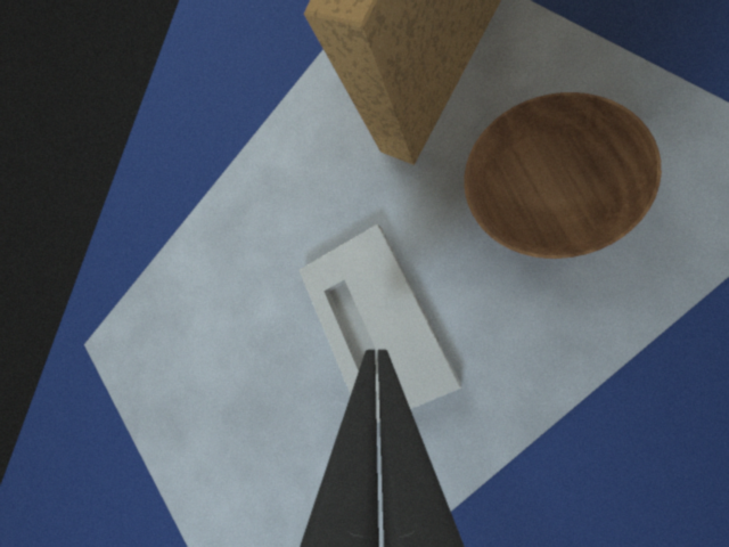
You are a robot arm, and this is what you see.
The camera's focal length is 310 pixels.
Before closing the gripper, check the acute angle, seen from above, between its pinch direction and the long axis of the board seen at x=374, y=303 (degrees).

65

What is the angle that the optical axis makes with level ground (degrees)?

70

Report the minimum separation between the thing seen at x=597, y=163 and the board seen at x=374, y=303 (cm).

4.3

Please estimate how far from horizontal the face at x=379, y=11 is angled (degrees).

90

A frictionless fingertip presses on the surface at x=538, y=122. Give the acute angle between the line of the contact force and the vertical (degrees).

61

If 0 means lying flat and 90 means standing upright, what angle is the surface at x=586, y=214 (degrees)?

0

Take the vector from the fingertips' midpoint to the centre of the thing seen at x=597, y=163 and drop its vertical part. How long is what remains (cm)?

10.5

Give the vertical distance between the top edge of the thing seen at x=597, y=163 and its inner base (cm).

1.7

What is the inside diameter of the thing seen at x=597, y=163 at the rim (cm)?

6.9

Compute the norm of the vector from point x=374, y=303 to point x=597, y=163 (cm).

12.1

